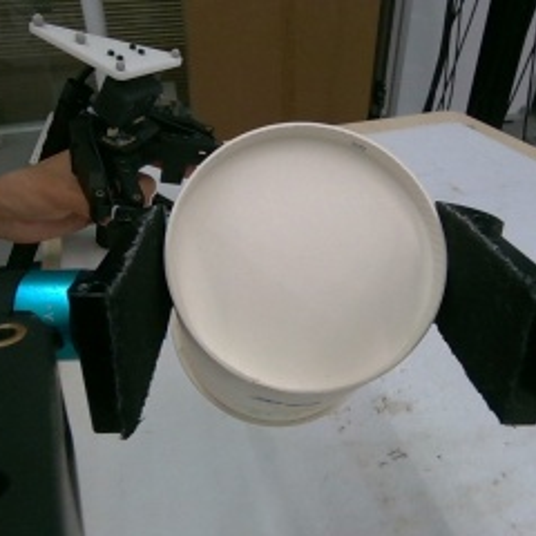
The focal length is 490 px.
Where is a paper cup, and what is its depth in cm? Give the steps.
Pixel: (304, 242)
Opposite edges: (216, 150), (370, 378)
Size in the image = √((370 - 216)² + (378 - 150)²) = 275 px
Physical size ≈ 5.6 cm
Depth = focal length × physical size / size in the image = 490 × 5.6 / 275 = 10.0 cm
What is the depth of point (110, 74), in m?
0.295
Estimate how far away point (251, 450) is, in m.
0.250
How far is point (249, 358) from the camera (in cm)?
9.5
